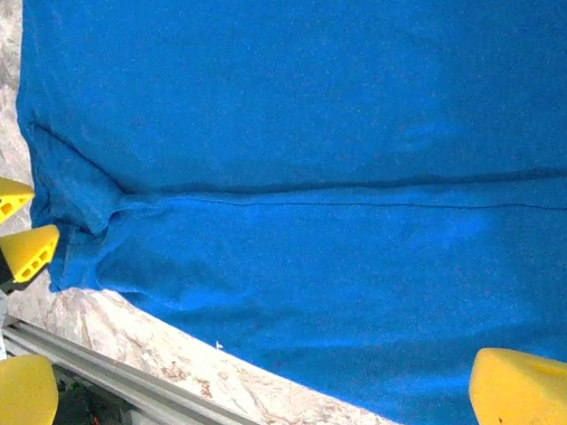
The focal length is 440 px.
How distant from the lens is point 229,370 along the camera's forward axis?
350 mm

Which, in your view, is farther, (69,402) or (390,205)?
(69,402)

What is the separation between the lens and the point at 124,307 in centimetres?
43.9

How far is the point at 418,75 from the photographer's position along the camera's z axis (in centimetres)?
21.1

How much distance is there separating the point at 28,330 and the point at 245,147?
57.9 centimetres

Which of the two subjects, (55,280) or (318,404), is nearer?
(318,404)

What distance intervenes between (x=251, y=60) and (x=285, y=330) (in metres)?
0.177

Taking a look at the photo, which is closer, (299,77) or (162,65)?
(299,77)

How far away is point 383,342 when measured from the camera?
0.249 metres

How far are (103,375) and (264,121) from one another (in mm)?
395

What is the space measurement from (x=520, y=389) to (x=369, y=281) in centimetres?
16.7

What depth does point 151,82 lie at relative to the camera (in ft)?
1.096

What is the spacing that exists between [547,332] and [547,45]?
121 mm

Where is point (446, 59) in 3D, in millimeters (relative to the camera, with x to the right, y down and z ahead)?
(74, -70, 202)

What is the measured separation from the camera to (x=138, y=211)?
0.374 metres

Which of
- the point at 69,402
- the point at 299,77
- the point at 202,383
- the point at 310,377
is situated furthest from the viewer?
the point at 69,402

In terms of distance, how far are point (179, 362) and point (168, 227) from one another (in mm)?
133

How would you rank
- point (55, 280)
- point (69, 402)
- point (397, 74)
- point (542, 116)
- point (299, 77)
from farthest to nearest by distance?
point (69, 402) > point (55, 280) > point (299, 77) > point (397, 74) > point (542, 116)

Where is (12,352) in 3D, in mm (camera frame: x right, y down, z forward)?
(-463, 241, 719)

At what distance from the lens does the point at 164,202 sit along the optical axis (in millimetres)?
348

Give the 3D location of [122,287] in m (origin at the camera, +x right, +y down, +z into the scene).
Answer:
(-0.149, 0.070, 0.396)

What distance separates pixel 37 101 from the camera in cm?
45.2

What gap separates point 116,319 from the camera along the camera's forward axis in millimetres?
455
